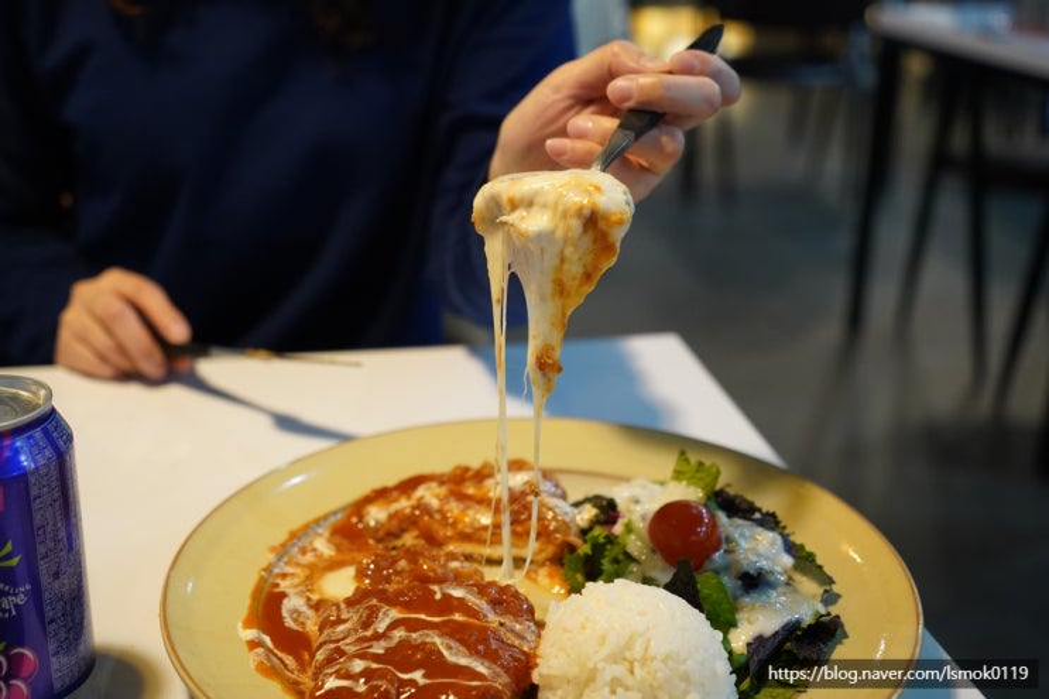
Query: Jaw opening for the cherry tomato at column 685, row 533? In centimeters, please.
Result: 2.6 centimeters.
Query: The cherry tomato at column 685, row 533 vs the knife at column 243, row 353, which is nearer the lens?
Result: The cherry tomato.
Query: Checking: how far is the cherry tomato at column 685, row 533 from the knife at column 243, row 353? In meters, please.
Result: 0.312 meters.
